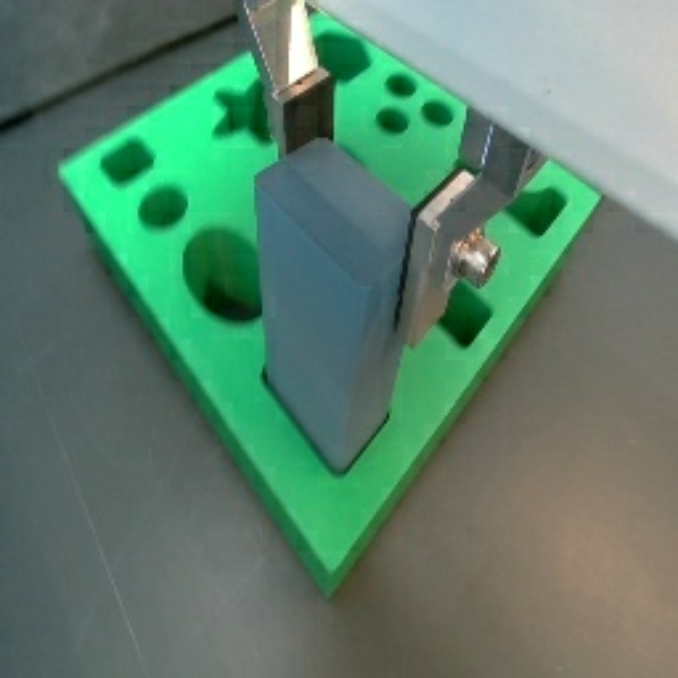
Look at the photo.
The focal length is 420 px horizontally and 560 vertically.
far object the point at 300,255 vs the point at 72,364 = point at 72,364
line length the point at 192,578 to the point at 234,493 (centimetres) = 3.5
camera proximity the point at 247,560 vs the point at 364,120 = point at 247,560
depth reading for the point at 192,578 (centimetres) = 19.3
sensor-to-point at 192,136 distance (centimetres) = 25.3
viewer distance to the point at 234,493 (centimetres) = 21.1
est. distance the point at 300,255 to the point at 364,120 (centimetres) = 16.9
